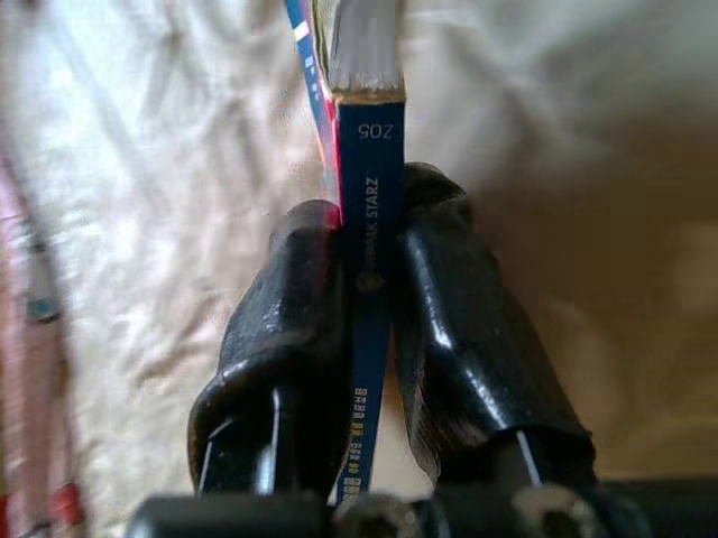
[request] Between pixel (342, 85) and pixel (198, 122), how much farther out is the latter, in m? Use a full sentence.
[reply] The offset in depth of pixel (198, 122) relative to pixel (342, 85) is 0.299 m.
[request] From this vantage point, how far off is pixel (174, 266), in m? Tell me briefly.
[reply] Measured from the camera, pixel (174, 266) is 0.411 m away.
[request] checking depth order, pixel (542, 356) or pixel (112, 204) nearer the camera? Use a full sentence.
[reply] Of pixel (542, 356) and pixel (112, 204), the lower depth value goes to pixel (542, 356).
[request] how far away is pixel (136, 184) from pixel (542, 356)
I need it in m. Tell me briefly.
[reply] The 3D distance between pixel (542, 356) and pixel (136, 184) comes to 0.477 m.
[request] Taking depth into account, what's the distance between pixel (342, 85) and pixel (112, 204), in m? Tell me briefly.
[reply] Straight-line distance, pixel (342, 85) to pixel (112, 204): 0.523 m.
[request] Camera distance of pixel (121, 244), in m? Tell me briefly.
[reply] Measured from the camera, pixel (121, 244) is 0.496 m away.
